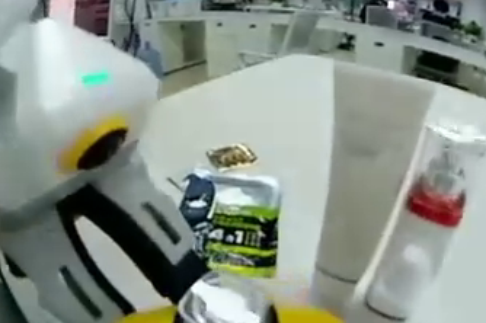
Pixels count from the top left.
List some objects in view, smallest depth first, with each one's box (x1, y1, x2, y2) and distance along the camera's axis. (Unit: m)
1. green and black package: [180, 169, 281, 278], 0.328 m
2. gold snack packet: [207, 144, 258, 170], 0.448 m
3. white office chair: [239, 10, 322, 68], 1.806 m

